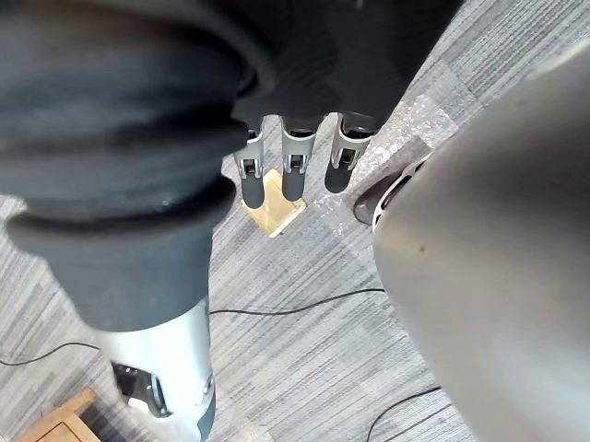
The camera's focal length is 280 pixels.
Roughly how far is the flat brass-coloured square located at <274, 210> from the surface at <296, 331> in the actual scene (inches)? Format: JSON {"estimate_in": 11.1}
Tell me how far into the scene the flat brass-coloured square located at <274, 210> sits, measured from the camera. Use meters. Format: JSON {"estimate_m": 0.604}
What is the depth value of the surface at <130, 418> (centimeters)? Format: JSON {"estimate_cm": 78.8}
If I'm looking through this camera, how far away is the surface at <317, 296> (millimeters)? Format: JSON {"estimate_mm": 611}
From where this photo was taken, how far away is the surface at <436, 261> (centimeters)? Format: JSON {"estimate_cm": 9.6}
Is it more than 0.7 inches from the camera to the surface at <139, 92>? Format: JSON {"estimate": true}
